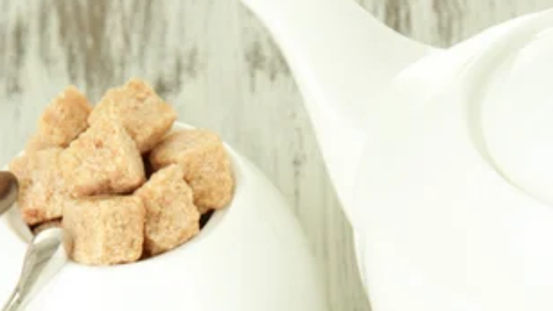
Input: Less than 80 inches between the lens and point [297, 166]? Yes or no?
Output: yes
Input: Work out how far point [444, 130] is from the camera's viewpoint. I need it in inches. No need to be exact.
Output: 24 inches
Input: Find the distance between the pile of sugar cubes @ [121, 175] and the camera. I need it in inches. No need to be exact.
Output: 27 inches
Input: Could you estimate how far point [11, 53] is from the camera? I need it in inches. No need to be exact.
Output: 37 inches
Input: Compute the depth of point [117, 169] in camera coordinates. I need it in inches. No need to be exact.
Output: 27 inches
